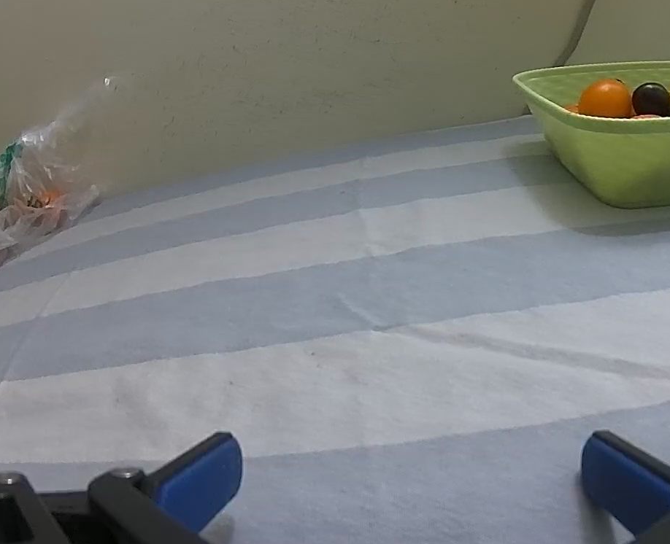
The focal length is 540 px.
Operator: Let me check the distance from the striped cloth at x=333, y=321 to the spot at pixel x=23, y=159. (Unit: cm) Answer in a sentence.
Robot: The striped cloth at x=333, y=321 and the spot at pixel x=23, y=159 are 41.8 cm apart.
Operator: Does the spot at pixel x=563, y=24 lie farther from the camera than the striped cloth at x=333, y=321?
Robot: Yes.
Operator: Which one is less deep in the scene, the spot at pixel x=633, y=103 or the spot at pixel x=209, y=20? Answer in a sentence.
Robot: In this photo, of the spot at pixel x=633, y=103 and the spot at pixel x=209, y=20, the one closer to the camera is the spot at pixel x=633, y=103.
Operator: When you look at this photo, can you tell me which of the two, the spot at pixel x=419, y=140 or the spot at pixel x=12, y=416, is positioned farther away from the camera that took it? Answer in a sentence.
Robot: Ranking the spot at pixel x=419, y=140 and the spot at pixel x=12, y=416 by depth, the farther comes out as the spot at pixel x=419, y=140.
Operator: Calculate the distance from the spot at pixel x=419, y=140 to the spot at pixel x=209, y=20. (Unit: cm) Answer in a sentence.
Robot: The spot at pixel x=209, y=20 lies at a distance from the spot at pixel x=419, y=140 of about 22.0 cm.
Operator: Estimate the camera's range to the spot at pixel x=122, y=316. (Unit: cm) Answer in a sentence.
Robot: The distance between the camera and the spot at pixel x=122, y=316 comes out to 28.7 cm.
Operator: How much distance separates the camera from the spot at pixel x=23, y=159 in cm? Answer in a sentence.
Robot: The camera is separated from the spot at pixel x=23, y=159 by 47.1 cm.
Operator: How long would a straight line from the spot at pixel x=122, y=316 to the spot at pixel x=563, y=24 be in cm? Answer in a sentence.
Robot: The vector from the spot at pixel x=122, y=316 to the spot at pixel x=563, y=24 has a length of 43.0 cm.
